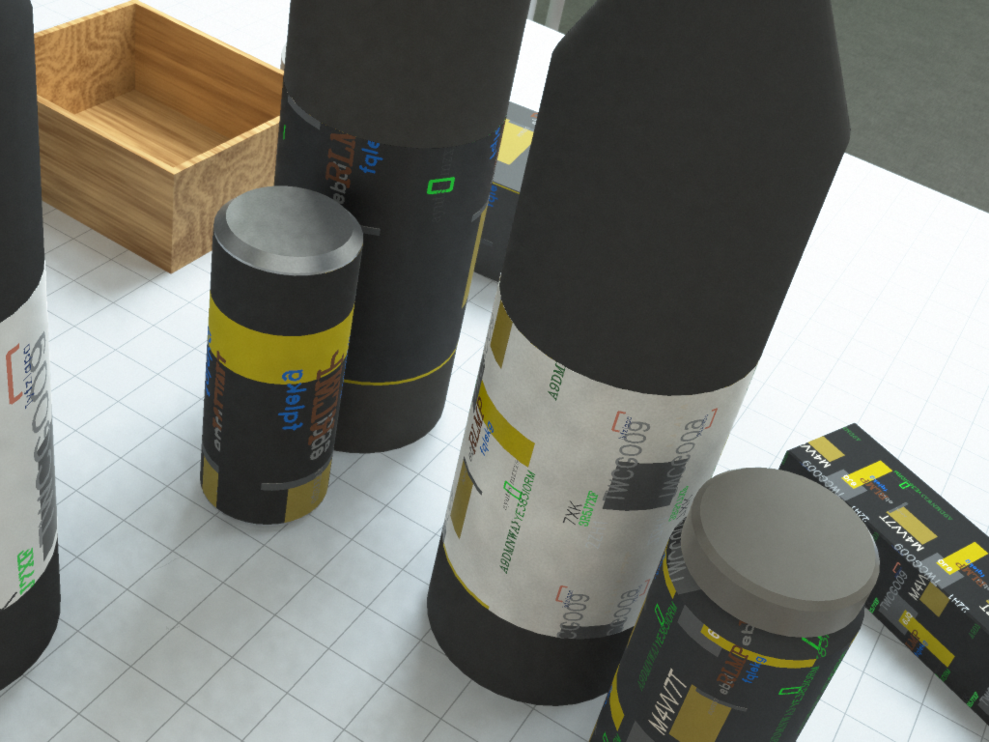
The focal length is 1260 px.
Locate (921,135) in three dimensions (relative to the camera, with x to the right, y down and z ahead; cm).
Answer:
(99.9, -55.0, 293.8)

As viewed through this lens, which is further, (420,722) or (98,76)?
(98,76)

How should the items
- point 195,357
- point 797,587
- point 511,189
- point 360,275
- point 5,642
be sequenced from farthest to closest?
point 511,189 → point 195,357 → point 360,275 → point 5,642 → point 797,587

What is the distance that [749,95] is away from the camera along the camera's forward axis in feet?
1.06

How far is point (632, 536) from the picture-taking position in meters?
0.41

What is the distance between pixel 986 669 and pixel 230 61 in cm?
49.6

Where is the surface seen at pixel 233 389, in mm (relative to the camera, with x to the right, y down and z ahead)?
(-97, 7, 466)

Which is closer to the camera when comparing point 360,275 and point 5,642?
point 5,642

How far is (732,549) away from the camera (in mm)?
348

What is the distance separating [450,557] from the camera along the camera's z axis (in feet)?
1.51

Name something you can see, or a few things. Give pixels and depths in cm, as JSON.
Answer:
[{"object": "jar", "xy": [744, 614], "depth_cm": 34.4}]

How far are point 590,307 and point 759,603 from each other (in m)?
0.10

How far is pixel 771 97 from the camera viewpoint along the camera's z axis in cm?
32.4

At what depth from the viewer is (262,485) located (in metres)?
0.49

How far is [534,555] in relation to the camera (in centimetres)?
42.3

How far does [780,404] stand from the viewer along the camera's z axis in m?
0.64

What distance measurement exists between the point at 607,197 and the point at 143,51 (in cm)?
48.4

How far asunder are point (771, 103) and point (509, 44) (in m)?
0.16
